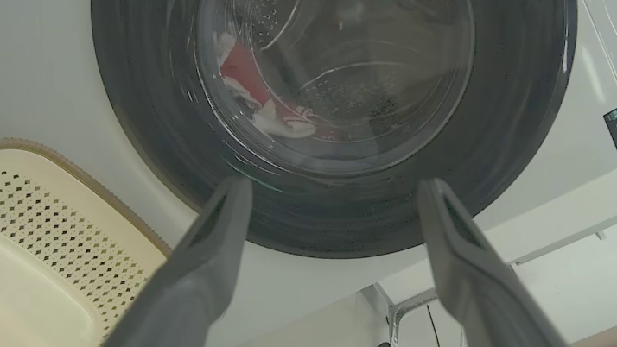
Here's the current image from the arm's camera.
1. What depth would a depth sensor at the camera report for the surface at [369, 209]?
49.0 cm.
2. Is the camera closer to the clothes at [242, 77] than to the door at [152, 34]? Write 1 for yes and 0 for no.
0
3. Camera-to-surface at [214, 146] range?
49.2 cm.
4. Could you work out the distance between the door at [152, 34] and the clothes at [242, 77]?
11.7 cm.
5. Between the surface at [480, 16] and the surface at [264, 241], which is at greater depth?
The surface at [264, 241].
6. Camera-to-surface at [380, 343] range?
137.9 cm.
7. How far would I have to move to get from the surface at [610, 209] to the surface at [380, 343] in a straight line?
79.7 cm.
